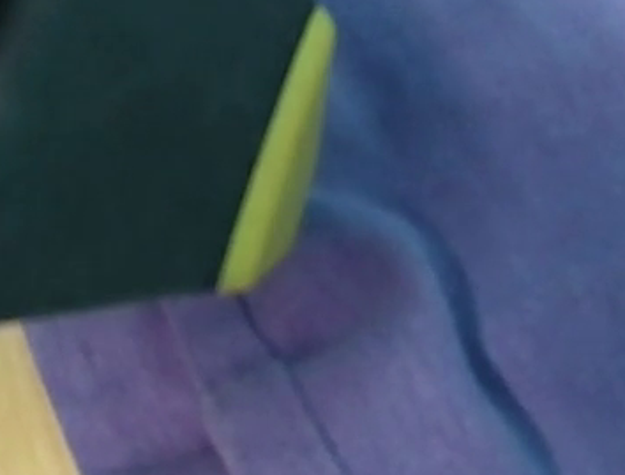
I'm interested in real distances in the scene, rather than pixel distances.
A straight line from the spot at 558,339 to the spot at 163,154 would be 4.1 inches long.
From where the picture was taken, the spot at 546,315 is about 5.9 inches away.
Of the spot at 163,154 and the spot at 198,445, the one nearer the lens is the spot at 163,154.
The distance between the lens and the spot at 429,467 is 5.3 inches.
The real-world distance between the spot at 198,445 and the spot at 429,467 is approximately 1.8 inches.
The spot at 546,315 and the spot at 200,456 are 3.0 inches apart.
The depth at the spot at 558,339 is 5.8 inches.
